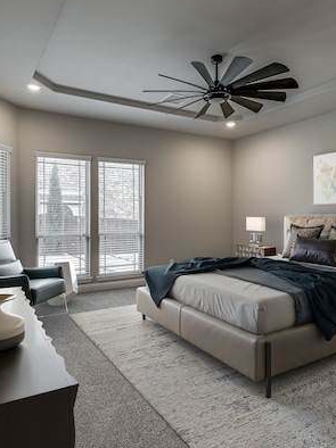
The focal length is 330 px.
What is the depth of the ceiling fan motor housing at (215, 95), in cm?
339.7
